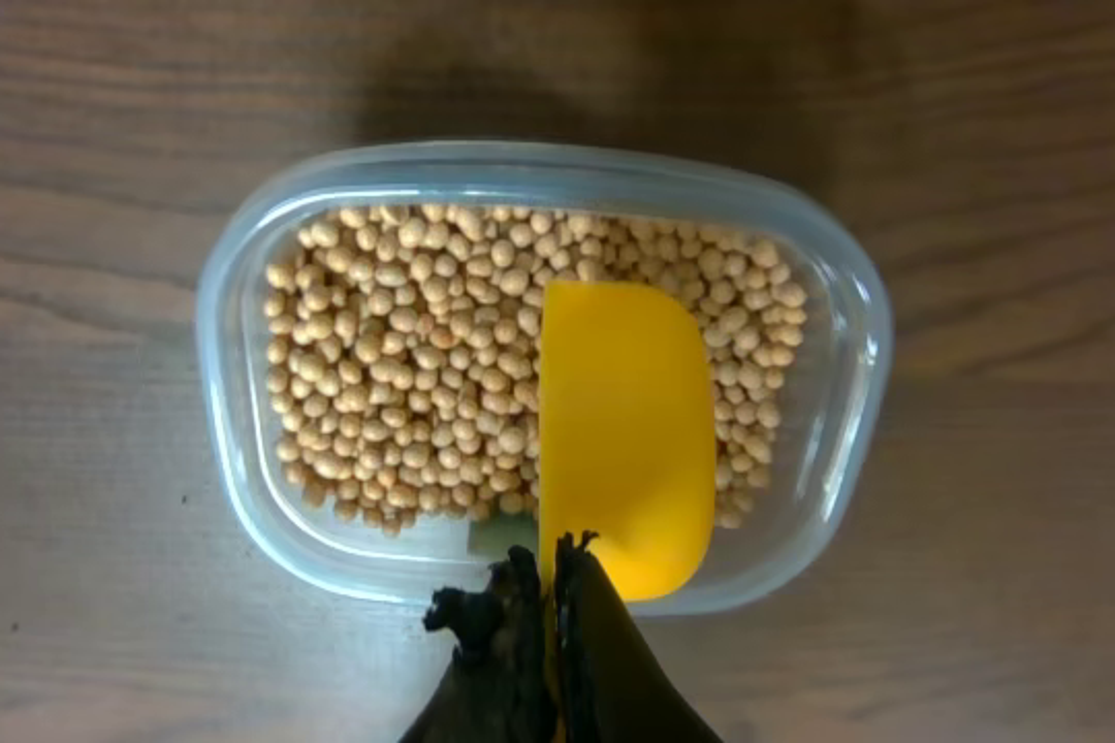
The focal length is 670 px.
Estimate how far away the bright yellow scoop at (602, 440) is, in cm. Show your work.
Actual span ≈ 3.2 cm
Edge pixels: (539, 440), (713, 440)
Span in pixels = 713 − 539 = 174 px
Depth = focal length × actual span / span in pixels = 670 × 3.2 / 174 = 12.3 cm
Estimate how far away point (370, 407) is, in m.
0.182
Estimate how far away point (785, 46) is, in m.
0.193
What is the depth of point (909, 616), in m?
0.285
